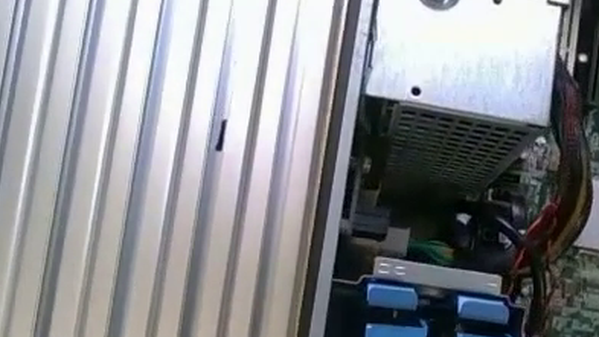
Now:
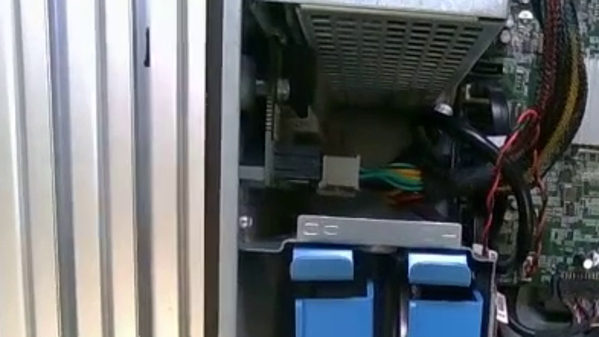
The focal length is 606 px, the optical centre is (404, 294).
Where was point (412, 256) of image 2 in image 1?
[461, 298]
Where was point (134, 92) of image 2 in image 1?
[204, 170]
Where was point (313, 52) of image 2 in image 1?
[389, 141]
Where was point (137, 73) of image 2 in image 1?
[209, 155]
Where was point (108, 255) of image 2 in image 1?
[158, 306]
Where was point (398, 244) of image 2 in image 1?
[450, 288]
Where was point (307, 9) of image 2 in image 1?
[402, 106]
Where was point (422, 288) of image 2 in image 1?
[466, 326]
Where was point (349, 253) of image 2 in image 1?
[413, 290]
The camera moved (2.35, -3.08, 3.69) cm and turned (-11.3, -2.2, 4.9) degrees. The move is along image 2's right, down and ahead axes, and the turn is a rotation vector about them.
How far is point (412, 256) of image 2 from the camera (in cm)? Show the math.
In image 1: (461, 298)
Lens distortion: small
Without the rotation = (461, 298) rotated by (11.3, 2.2, -4.9) degrees = (481, 171)
Parallax in y = 171 − 256 = -85 px
Pixels from centre = 171 − 294 = -123 px
Depth = (focal length × move down − pixels from centre × move ahead) / parallax = (606 × (-3.08) − (-123) × 3.69) / (-85) = (-1866.48 − (-453.87)) / (-85) = -1412.61 / (-85) = 16.6 cm
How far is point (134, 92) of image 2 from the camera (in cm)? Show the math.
In image 1: (204, 170)
Lens distortion: small
Without the rotation = (204, 170) rotated by (11.3, 2.2, -4.9) degrees = (203, 59)
Parallax in x = 203 − 134 = 69 px
Pixels from centre = 203 − 404 = -201 px
Depth = (focal length × move right − pixels from centre × move ahead) / parallax = (606 × 2.35 − (-201) × 3.69) / 69 = (1424.1 − (-741.69)) / 69 = 2165.79 / 69 = 31.4 cm
